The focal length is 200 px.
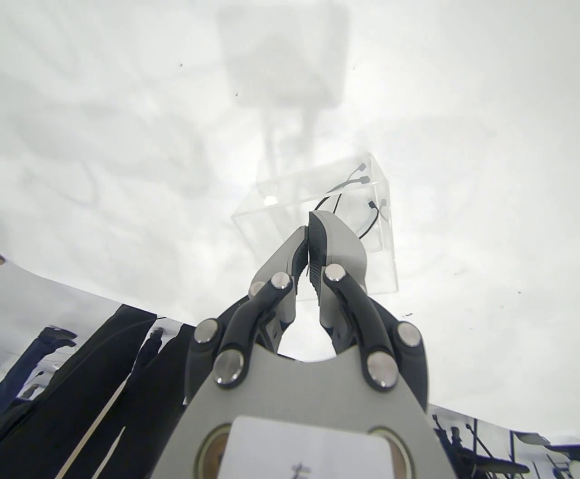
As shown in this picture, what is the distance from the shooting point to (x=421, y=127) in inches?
4.75

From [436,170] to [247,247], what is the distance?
0.544ft

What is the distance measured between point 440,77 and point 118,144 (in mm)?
210

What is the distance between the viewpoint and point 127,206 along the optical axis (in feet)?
0.585

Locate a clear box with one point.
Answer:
(290,190)

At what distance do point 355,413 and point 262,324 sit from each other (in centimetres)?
3.6

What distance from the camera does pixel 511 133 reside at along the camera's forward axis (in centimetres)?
11.8

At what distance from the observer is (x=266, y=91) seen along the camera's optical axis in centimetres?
11.8

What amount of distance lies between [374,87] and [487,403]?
0.558 meters

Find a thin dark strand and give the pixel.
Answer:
(369, 229)

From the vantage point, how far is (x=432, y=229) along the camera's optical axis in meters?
0.161

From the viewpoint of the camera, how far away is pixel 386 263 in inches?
7.36

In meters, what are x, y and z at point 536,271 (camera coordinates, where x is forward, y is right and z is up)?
(0.175, 0.199, -0.041)

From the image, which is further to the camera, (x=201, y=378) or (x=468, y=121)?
(x=468, y=121)

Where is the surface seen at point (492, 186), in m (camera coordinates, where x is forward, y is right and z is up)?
(0.137, 0.125, 0.025)

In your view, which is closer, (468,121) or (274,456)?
(274,456)

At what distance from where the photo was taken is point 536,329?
0.224 metres

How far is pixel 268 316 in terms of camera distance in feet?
0.240
